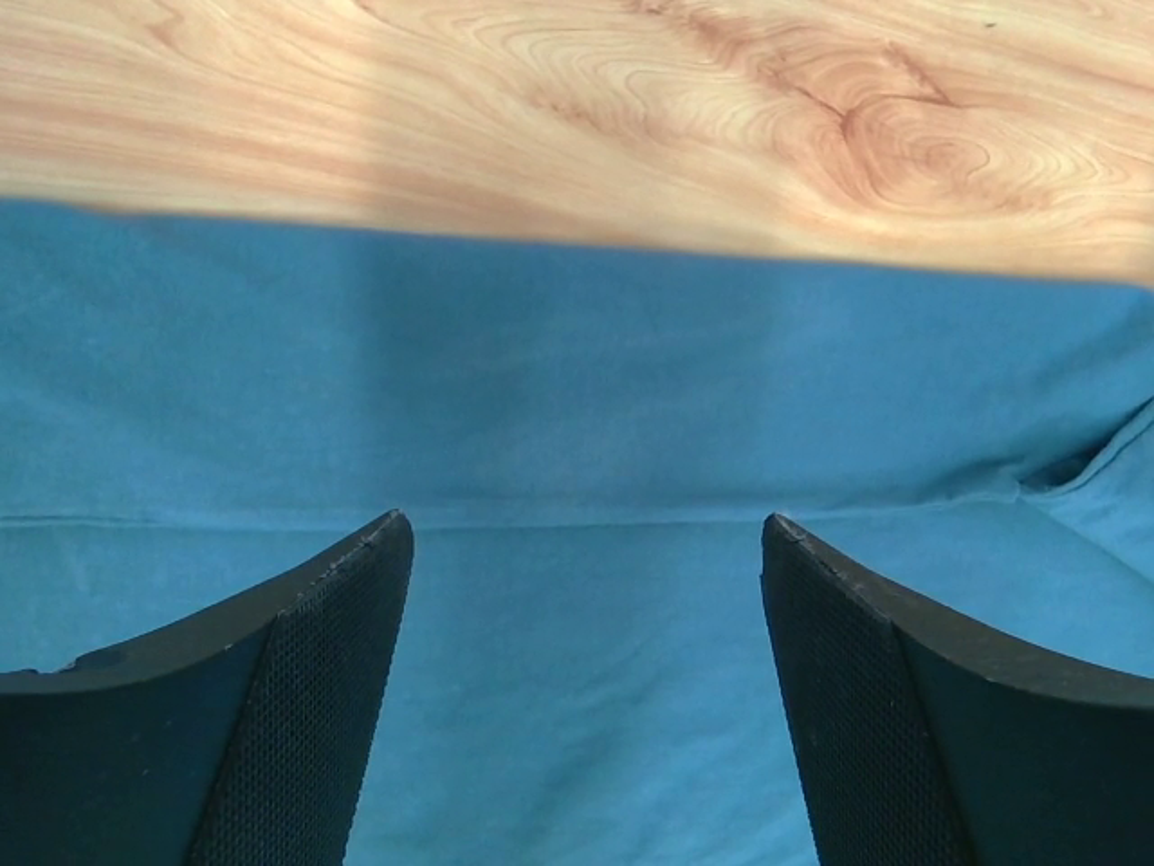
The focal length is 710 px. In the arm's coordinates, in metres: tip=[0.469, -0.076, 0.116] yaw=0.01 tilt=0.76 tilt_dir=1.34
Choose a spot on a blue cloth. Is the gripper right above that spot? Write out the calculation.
Blue cloth: pixel (586, 423)
Where the gripper would land: (524, 460)
Error right in the image ≈ 0.022 m
Error up in the image ≈ 0.013 m
Image right, in the arm's axes = (cos(yaw), sin(yaw)) = (cos(0.01), sin(0.01)) = (1.000, 0.010)
Image up, in the arm's axes = (-sin(yaw), cos(yaw)) = (-0.010, 1.000)
Move = error right · image right + error up · image up = 0.022 · (1.000, 0.010) + 0.013 · (-0.010, 1.000) = (0.022, 0.013) m
Goal = tip + move = (0.469, -0.076) + (0.022, 0.013) = (0.491, -0.063) m
Length of the move = √(0.022² + 0.013²) = 0.026 m
Lined up (within 0.02 m)? 0.026 ≥ 0.02, so no
